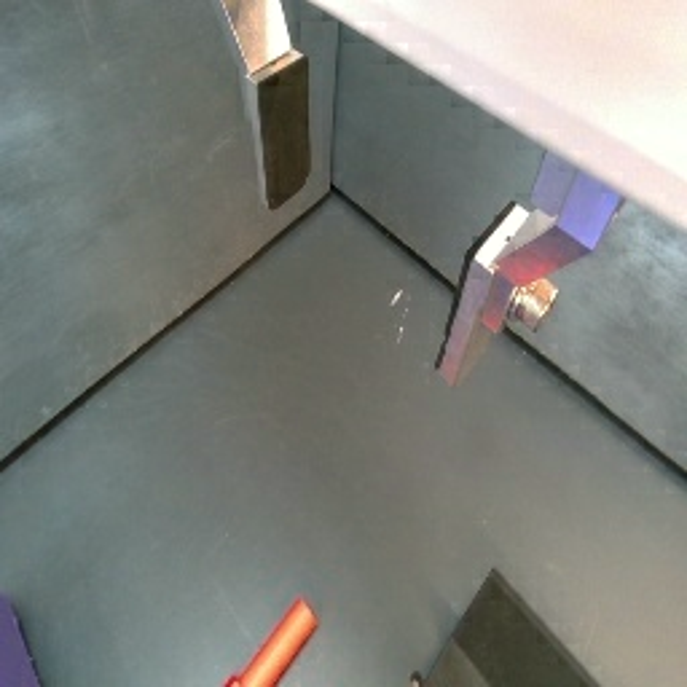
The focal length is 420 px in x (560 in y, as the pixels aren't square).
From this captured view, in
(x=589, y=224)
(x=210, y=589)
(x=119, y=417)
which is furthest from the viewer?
(x=119, y=417)

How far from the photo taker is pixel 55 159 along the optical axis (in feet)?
0.997

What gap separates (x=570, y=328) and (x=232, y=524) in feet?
0.889

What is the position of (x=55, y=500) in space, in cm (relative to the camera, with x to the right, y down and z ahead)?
(-19.2, 7.9, 28.6)

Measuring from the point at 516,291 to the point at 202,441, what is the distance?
252 mm

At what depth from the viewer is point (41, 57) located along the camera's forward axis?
29.7 centimetres

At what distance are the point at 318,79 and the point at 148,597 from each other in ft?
1.196

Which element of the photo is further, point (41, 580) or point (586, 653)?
point (41, 580)

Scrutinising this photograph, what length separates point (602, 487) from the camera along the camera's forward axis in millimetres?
286

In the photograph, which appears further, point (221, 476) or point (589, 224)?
point (221, 476)

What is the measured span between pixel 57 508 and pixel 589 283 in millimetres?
399

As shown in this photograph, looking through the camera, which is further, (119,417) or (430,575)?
(119,417)

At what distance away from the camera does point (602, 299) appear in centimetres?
30.9

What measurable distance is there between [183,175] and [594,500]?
36.1 cm

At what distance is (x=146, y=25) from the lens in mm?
328

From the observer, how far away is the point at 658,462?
29.4 cm

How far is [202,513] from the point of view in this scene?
11.05 inches

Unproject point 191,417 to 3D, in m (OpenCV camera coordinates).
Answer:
(-0.108, 0.040, 0.315)

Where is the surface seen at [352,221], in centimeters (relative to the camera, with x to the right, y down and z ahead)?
(1.7, -9.3, 41.8)

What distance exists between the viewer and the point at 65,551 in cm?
26.9

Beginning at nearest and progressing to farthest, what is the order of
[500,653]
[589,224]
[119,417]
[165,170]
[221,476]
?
[589,224] → [500,653] → [221,476] → [119,417] → [165,170]

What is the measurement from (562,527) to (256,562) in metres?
0.200

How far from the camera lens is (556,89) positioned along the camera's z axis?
64 millimetres
